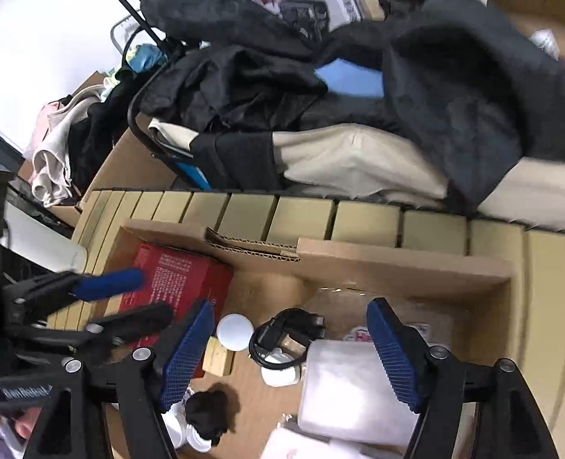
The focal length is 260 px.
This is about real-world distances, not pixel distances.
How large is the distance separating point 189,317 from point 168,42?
1.957 feet

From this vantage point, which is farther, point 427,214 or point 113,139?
point 113,139

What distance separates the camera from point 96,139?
0.446 m

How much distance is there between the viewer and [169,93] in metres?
0.353

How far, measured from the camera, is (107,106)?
0.428m

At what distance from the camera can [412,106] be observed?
16.1 centimetres

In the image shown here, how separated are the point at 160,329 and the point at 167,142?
37.9 centimetres

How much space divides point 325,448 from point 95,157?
64.6 centimetres

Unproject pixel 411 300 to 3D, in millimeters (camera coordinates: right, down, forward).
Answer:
(91, 50, 164)

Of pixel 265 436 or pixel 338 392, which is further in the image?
pixel 265 436

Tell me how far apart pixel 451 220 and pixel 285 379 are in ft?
0.594

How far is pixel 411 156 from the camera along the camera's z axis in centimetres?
20.3

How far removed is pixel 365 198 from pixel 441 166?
7.4 cm

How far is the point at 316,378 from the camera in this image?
134 mm

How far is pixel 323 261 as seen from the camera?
14.3 centimetres

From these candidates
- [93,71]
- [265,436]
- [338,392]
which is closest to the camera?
[338,392]

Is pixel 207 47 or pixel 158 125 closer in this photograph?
pixel 207 47

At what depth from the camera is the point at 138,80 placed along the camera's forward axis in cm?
46.7

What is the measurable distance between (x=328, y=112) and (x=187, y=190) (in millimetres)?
218

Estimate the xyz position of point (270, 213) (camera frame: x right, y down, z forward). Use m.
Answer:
(-0.011, -0.016, 0.250)

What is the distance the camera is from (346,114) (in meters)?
0.328

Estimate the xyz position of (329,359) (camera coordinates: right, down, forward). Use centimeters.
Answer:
(2.6, 7.5, 13.5)

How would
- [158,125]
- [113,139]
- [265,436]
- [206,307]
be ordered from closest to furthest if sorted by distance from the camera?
[206,307]
[265,436]
[158,125]
[113,139]
